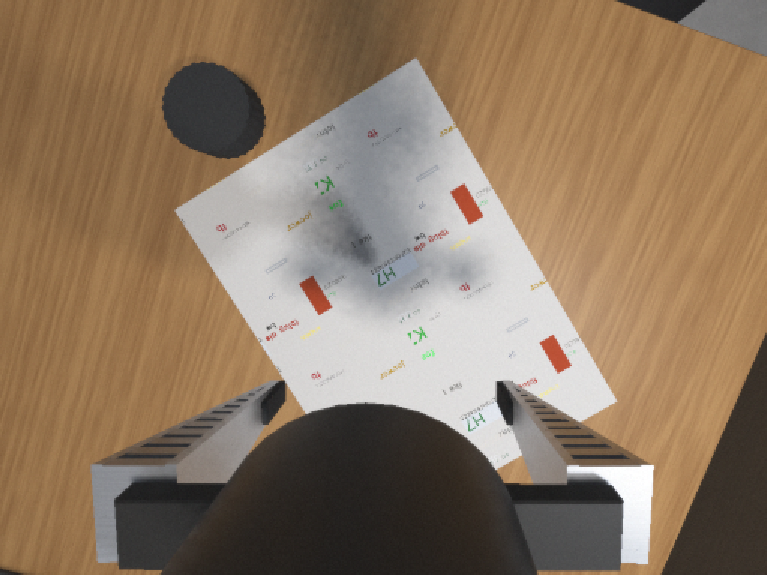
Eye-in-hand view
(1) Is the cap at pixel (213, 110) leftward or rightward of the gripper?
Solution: left
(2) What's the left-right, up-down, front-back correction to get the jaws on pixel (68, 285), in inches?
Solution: left 9.9 inches / up 0.9 inches / forward 4.9 inches
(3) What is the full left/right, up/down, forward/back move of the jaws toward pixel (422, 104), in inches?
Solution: right 0.6 inches / up 6.1 inches / forward 4.8 inches
